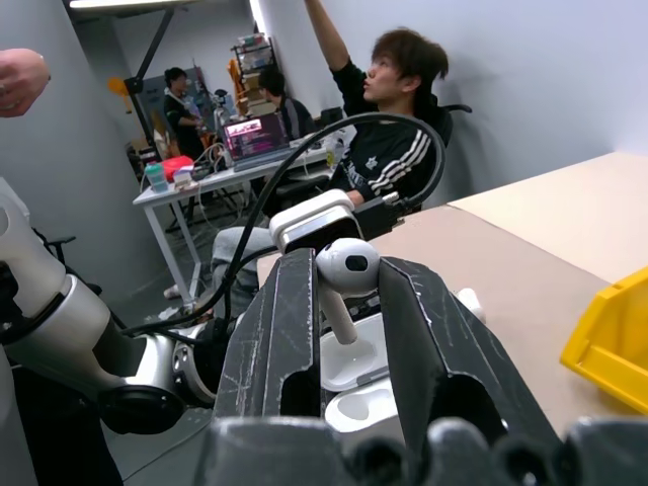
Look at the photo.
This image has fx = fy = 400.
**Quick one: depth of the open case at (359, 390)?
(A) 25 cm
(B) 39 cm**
B

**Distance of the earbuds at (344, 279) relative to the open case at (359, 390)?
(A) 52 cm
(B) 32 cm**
B

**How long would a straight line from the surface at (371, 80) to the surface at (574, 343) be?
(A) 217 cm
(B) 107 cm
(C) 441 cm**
B

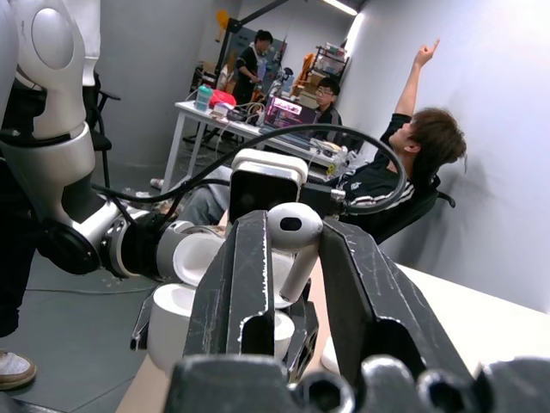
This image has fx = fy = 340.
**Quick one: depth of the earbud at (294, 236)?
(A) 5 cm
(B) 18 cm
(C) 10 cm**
C

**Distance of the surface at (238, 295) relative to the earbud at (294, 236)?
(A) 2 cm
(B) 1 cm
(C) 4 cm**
C

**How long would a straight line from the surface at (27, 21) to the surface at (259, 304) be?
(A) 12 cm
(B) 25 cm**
B

